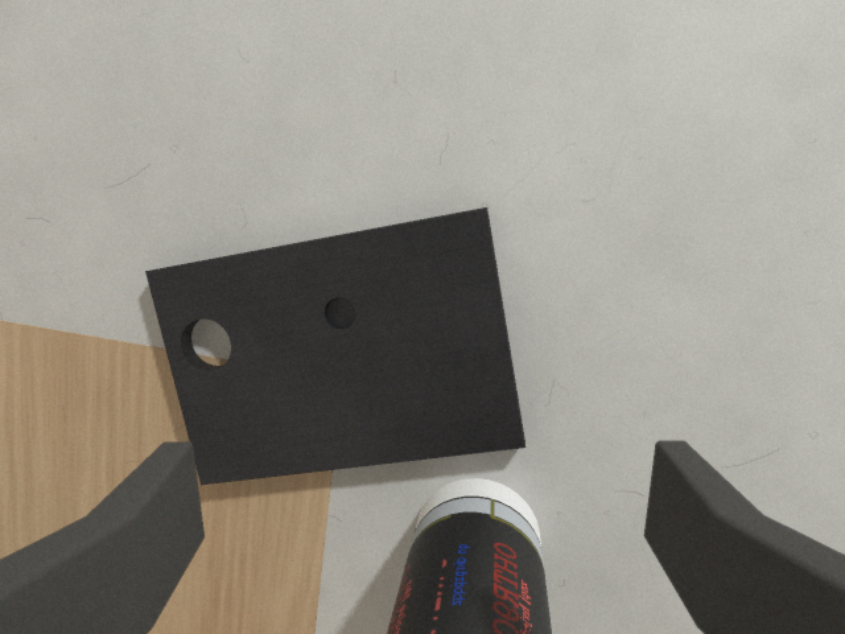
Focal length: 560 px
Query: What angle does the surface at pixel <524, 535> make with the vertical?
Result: 0°
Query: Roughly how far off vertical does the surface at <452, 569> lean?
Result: 0°
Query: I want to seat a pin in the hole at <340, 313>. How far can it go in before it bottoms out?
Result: 0.5 cm
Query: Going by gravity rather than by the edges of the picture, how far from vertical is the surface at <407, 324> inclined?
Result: 90°
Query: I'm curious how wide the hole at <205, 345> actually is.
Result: 2.2 cm
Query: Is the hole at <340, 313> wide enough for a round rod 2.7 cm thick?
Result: no
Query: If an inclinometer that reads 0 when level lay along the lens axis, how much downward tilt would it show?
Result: 77°
